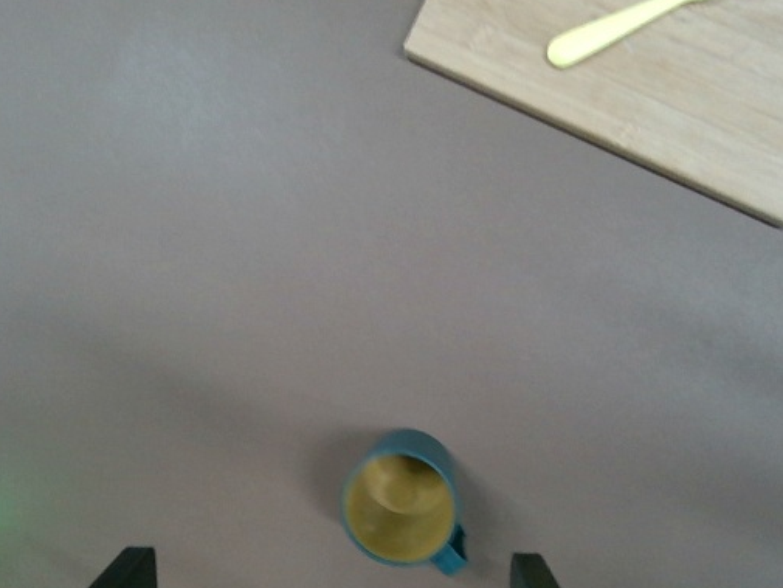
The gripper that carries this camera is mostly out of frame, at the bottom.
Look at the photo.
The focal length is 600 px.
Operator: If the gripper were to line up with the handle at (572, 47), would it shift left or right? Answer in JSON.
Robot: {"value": "right"}
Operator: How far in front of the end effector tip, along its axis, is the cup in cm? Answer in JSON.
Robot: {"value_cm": 29.5}
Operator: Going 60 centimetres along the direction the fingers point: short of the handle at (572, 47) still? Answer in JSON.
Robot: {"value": false}
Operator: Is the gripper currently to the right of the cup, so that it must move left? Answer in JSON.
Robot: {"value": false}
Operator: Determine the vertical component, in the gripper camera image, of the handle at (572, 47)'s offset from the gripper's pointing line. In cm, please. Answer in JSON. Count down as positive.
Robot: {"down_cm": -27.0}
